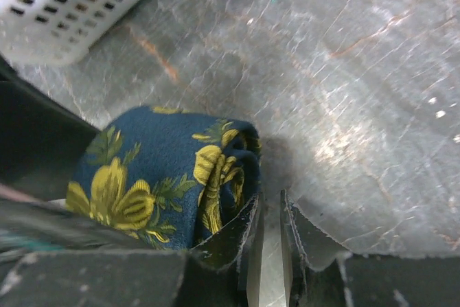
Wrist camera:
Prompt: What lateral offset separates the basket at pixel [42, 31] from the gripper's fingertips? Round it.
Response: left by 15 cm

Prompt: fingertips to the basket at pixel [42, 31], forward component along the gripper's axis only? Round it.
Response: roughly 11 cm

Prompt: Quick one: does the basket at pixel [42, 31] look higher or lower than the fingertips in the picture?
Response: higher

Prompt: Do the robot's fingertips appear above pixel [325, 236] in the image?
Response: yes

